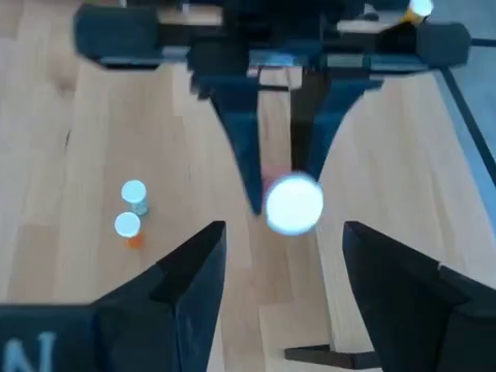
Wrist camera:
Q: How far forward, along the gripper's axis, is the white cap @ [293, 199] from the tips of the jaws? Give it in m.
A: About 0.042 m
